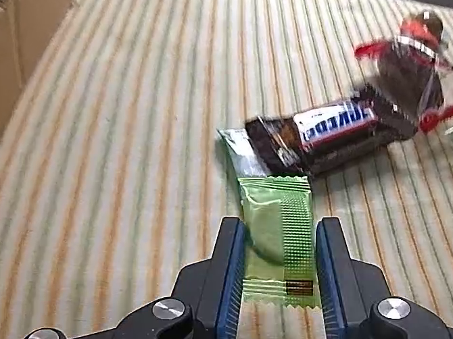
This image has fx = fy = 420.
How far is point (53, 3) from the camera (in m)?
0.209
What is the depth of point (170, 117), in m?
0.202
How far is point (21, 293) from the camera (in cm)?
12.3
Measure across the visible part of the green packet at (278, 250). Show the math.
True size: about 4.0 cm
Edges: (274, 177), (281, 303)
Apparent size = sqrt((281 - 274)^2 + (303 - 177)^2) = 126 px
